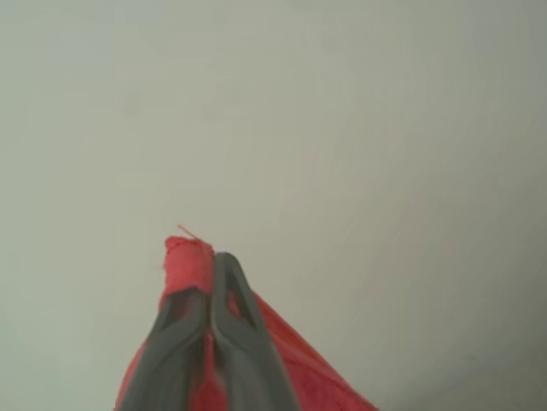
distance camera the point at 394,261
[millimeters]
510 millimeters.

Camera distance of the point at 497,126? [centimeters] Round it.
46 centimeters.

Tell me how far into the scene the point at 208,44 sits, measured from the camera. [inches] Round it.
17 inches.

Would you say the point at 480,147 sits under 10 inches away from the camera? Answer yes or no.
No.

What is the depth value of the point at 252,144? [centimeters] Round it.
47 centimeters.

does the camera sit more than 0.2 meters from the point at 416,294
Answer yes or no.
Yes.

